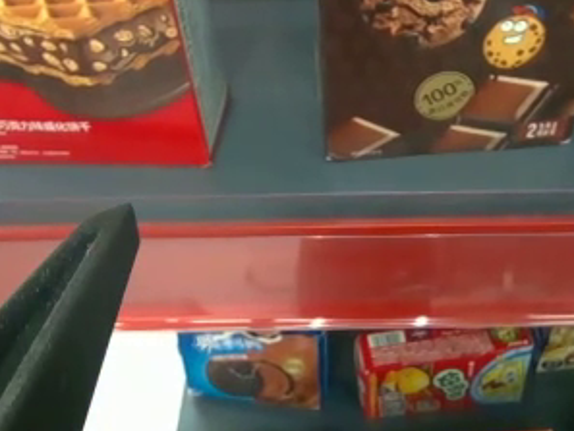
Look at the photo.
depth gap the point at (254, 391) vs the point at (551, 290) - 34.0 cm.
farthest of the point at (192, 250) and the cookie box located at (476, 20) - The point at (192, 250).
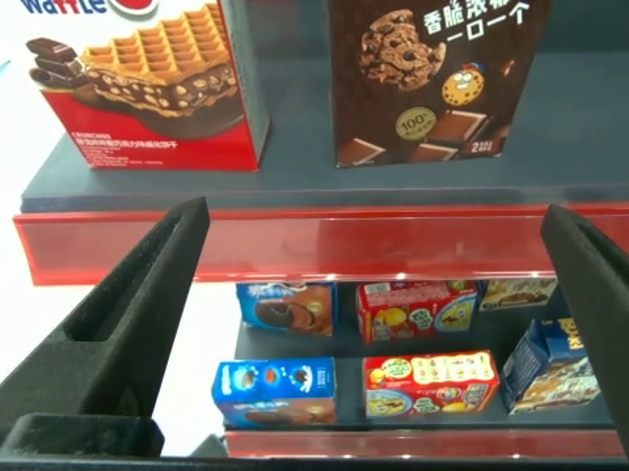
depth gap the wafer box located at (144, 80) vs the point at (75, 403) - 12.1 cm.
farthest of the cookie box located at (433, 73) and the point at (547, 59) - The point at (547, 59).
